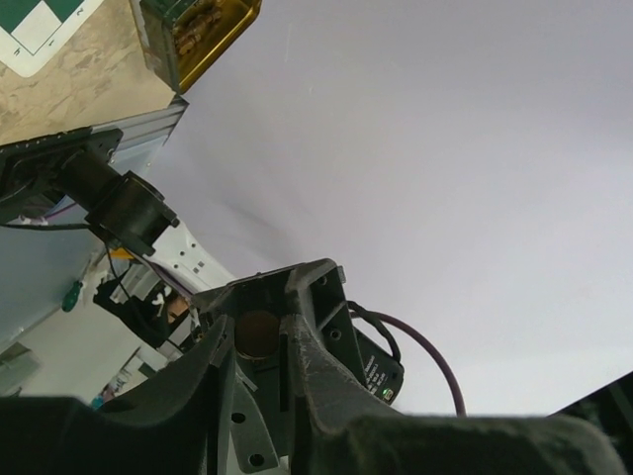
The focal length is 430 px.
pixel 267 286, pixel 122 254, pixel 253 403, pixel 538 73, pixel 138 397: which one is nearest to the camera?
pixel 138 397

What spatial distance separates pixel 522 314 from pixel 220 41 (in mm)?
656

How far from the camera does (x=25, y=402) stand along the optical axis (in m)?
0.033

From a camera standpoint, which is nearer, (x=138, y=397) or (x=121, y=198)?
(x=138, y=397)

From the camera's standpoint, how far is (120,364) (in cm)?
279.8

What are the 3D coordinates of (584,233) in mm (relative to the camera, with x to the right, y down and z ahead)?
(415, -7, 691)

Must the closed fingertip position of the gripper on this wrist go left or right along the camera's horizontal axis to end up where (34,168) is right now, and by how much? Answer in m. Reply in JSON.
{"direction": "left", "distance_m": 0.294}

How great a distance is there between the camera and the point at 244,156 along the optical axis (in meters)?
0.768

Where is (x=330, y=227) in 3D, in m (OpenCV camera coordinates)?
(0.024, -0.019, 0.778)

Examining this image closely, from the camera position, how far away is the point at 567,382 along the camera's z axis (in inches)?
30.65

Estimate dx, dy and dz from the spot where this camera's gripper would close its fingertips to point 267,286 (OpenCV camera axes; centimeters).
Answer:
(-0.7, 0.0, 8.0)

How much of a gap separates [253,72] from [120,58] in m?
0.280

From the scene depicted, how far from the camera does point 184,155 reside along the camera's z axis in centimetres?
79.5

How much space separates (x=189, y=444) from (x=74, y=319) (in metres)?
2.964

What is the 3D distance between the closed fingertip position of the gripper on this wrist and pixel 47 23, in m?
0.345

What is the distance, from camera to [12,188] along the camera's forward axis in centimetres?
43.1

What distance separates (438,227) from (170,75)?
1.581 feet

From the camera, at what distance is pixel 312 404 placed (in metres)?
0.067

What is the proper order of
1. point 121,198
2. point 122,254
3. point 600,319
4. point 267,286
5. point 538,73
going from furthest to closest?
point 122,254, point 600,319, point 538,73, point 121,198, point 267,286

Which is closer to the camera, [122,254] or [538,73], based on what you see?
[538,73]

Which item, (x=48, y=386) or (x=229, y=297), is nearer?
(x=229, y=297)

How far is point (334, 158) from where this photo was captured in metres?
0.735

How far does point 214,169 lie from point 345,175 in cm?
24.9

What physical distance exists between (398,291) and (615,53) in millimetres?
470

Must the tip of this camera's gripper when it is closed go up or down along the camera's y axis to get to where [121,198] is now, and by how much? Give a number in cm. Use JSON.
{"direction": "up", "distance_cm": 7.2}

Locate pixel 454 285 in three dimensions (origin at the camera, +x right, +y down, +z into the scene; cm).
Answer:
(24.0, 8.4, 76.5)

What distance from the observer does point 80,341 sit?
2.560 metres
